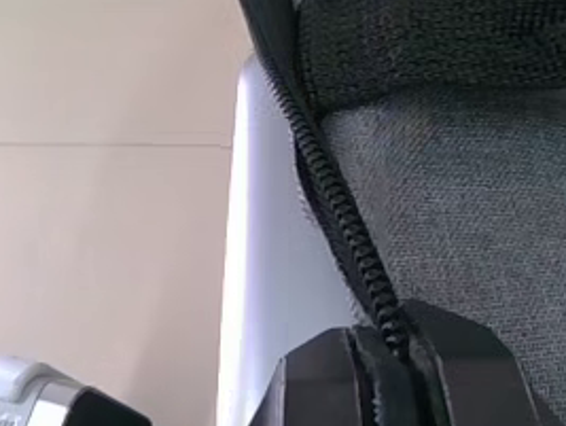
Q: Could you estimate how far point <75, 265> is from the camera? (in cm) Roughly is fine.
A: 31
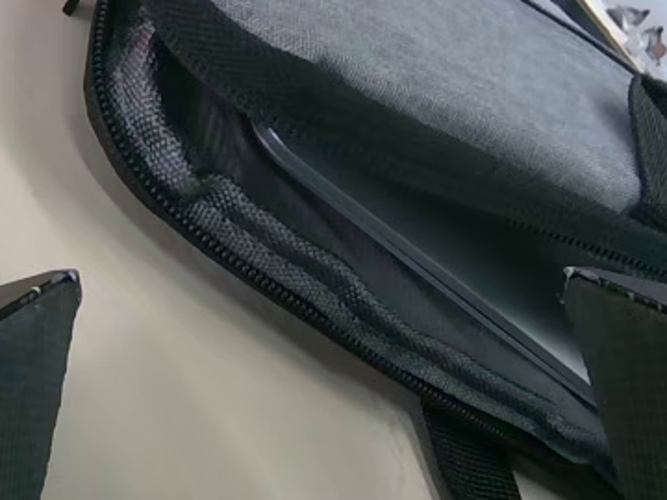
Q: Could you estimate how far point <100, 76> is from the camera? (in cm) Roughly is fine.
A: 13
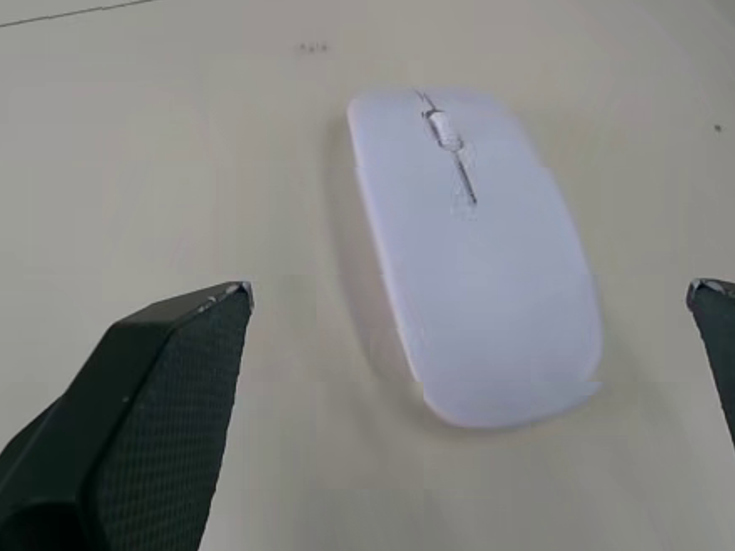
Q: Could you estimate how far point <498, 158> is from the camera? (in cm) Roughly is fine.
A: 19
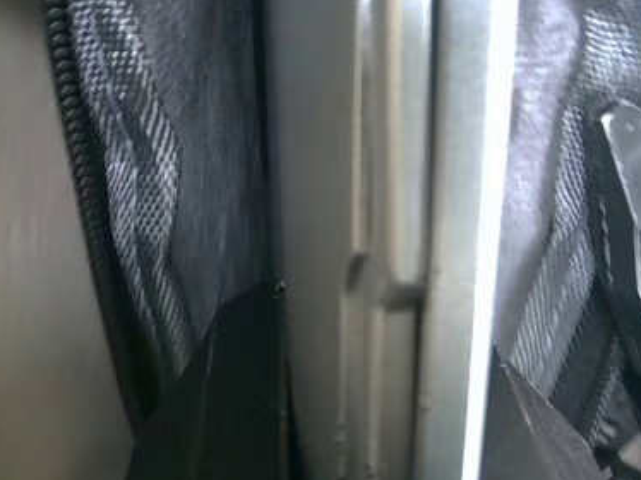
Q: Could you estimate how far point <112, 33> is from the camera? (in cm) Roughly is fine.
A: 8
